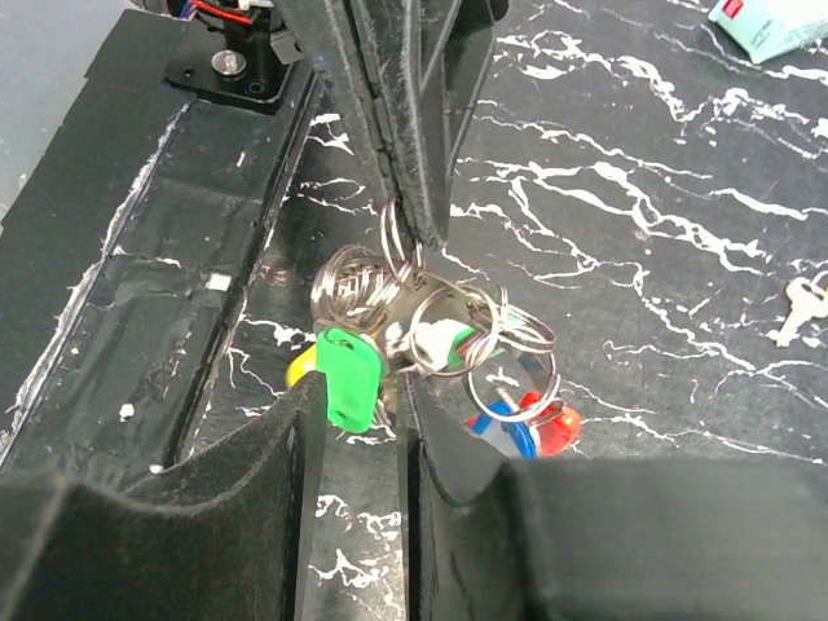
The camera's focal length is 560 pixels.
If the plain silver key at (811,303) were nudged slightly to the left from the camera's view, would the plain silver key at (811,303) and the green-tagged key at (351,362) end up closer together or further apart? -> closer together
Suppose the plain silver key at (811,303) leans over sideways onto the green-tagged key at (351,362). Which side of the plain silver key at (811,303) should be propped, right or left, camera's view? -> left
